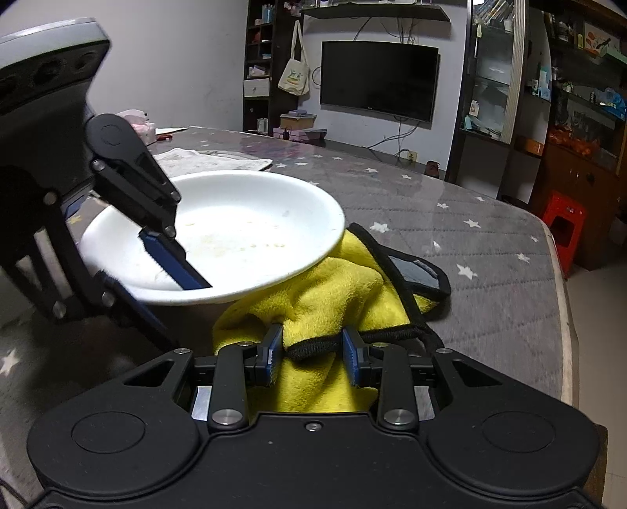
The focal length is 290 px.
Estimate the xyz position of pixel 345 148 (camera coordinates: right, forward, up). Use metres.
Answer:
(0.269, 2.360, 0.943)

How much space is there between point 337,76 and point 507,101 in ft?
4.915

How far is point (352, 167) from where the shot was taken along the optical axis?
0.528 metres

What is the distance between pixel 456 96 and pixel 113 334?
7.865 feet

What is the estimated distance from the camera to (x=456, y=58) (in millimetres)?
1621

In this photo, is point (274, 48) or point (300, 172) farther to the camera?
point (274, 48)

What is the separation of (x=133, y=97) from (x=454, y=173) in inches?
98.18

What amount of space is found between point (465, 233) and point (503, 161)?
183.6 centimetres

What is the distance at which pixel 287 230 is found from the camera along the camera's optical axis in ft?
0.790

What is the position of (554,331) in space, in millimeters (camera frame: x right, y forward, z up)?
(211, 187, -63)

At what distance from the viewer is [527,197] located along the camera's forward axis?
66.49 inches

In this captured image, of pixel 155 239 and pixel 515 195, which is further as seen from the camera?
pixel 515 195

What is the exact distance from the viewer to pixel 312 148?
2.096 feet

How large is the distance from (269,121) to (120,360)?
2.766 meters

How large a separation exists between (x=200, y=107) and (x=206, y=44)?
0.614m

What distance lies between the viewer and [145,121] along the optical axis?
65.5cm

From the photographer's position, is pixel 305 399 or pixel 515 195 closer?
pixel 305 399

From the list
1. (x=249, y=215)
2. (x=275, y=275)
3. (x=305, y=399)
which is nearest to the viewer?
(x=305, y=399)

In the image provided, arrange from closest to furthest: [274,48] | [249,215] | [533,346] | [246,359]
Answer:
[246,359] → [533,346] → [249,215] → [274,48]

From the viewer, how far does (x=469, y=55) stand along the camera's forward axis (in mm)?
1282

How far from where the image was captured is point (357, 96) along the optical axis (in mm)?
2218

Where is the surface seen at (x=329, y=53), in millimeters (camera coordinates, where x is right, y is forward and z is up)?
(139, 2141, 1849)

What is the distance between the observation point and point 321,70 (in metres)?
2.290
